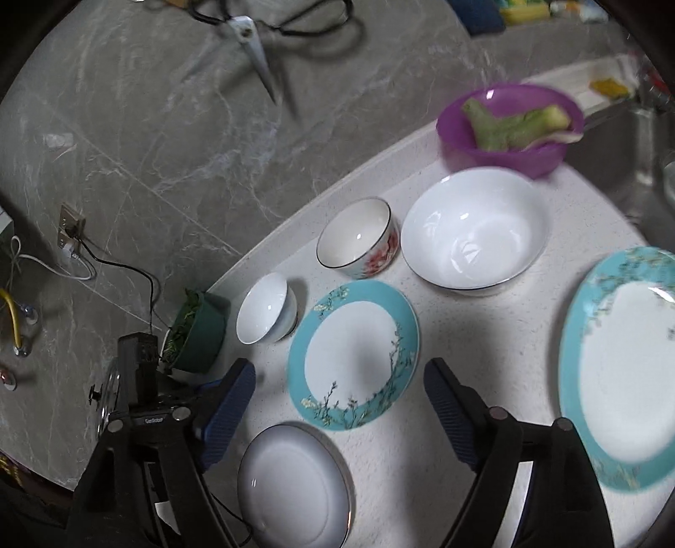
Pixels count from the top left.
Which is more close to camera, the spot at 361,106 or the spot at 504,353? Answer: It's the spot at 504,353.
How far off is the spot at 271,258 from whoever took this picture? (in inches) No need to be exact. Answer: Looks like 20 inches.
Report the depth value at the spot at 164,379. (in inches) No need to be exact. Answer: It's roughly 17 inches from the lens.
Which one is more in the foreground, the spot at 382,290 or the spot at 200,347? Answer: Going with the spot at 382,290.
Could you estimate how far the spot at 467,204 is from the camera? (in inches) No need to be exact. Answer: Approximately 11 inches.
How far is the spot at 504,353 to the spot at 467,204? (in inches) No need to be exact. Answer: Straight line: 7 inches.
